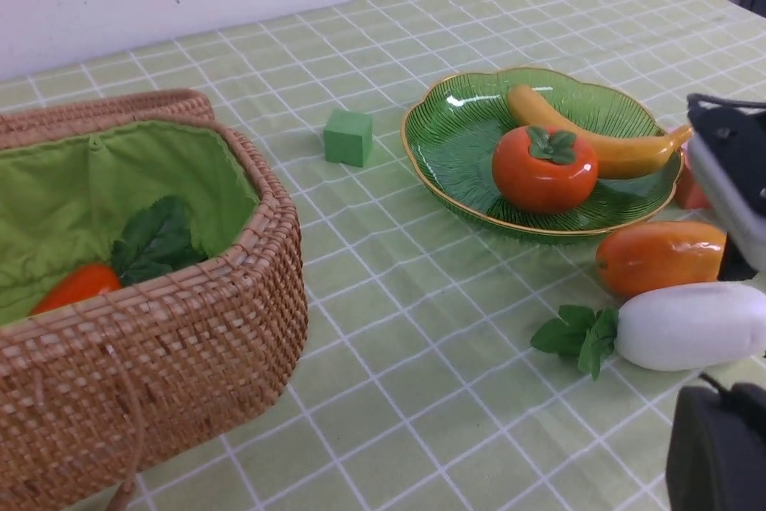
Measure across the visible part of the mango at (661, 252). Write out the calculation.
True size ≈ 4.7 cm
Edges: (655, 221), (668, 287)
Size in the image = √((668 - 655)² + (287 - 221)²) = 67 px
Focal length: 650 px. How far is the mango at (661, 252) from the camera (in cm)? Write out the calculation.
Depth = focal length · true size / size in the image = 650 · 4.7 / 67 = 45.6 cm
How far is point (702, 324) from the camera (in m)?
0.41
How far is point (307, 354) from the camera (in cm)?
41.9
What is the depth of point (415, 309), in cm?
45.3
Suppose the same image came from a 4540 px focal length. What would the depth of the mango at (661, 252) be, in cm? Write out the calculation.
Depth = focal length · true size / size in the image = 4540 · 4.7 / 67 = 318.5 cm
